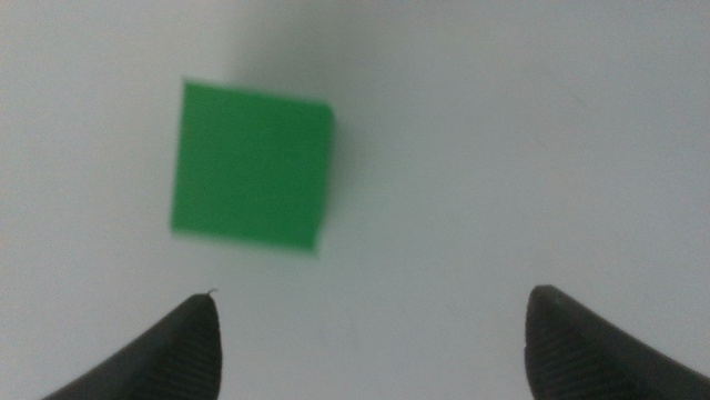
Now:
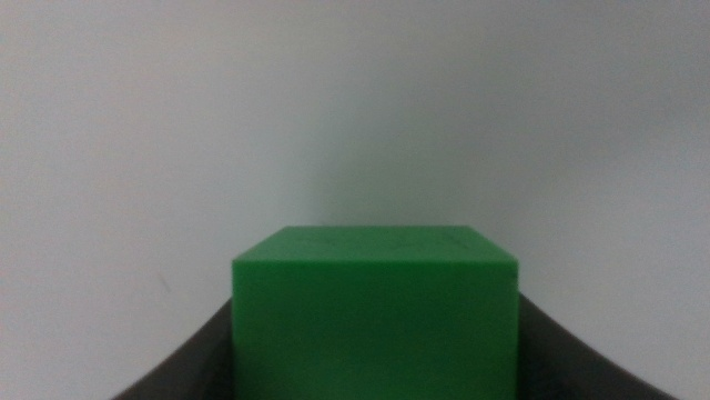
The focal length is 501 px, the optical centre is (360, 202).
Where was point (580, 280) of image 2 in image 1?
[491, 232]
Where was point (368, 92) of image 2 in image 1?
[338, 88]
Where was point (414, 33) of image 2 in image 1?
[372, 48]
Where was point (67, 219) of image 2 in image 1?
[112, 174]
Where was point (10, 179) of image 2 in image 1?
[71, 143]
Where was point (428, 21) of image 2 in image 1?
[382, 40]
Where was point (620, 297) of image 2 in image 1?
[521, 245]
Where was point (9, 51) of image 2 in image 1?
[77, 49]
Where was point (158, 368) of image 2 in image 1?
on the gripper
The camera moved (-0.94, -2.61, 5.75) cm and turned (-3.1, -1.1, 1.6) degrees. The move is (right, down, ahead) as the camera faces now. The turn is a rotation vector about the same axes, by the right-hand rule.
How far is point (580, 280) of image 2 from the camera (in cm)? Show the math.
Same point in image 1: (491, 232)
Lens distortion: small
With the camera's turn undone = (491, 232) rotated by (3.1, 1.1, -1.6) degrees = (502, 201)
Shift in y = 201 - 280 = -79 px
Pixels from centre = 201 - 202 = -1 px
Depth = (focal length × move down - pixels from centre × move ahead) / shift = (501 × (-2.61) - (-1) × 5.75) / (-79) = (-1307.61 - (-5.75)) / (-79) = -1301.86 / (-79) = 16.5 cm
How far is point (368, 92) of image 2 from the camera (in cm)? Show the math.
Same point in image 1: (338, 88)
Lens distortion: small
With the camera's turn undone = (338, 88) rotated by (3.1, 1.1, -1.6) degrees = (344, 60)
Shift in y = 60 - 92 = -32 px
Pixels from centre = 60 - 202 = -142 px
Depth = (focal length × move down - pixels from centre × move ahead) / shift = (501 × (-2.61) - (-142) × 5.75) / (-32) = (-1307.61 - (-816.5)) / (-32) = -491.11 / (-32) = 15.3 cm
